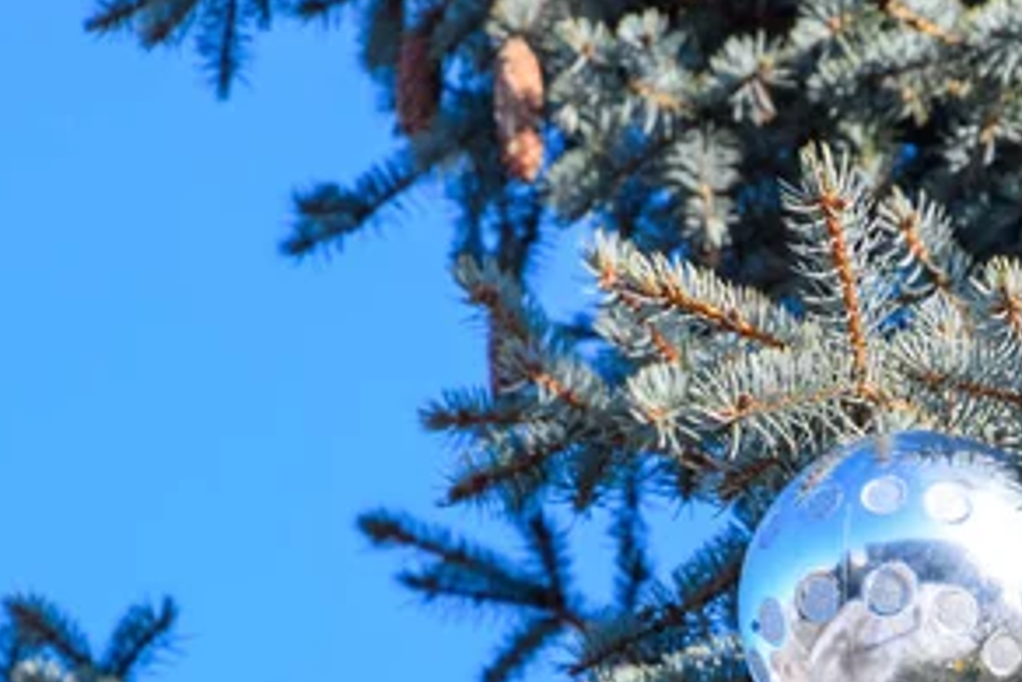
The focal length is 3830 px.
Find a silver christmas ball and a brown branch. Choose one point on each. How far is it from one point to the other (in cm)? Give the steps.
Silver christmas ball: at (915, 606), depth ≈ 148.2 cm
Brown branch: at (848, 285), depth ≈ 157.6 cm
Offset across the image ≈ 13.6 cm
Depth offset = 157.6 − 148.2 = 9.4 cm
Total distance = √(offset across the image² + depth offset²) = √(13.6² + 9.4²) = 16.5 cm
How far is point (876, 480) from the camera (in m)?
1.496
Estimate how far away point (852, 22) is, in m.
2.052
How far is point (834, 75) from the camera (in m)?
2.057
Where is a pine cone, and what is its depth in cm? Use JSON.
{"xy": [519, 110], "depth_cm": 213.7}
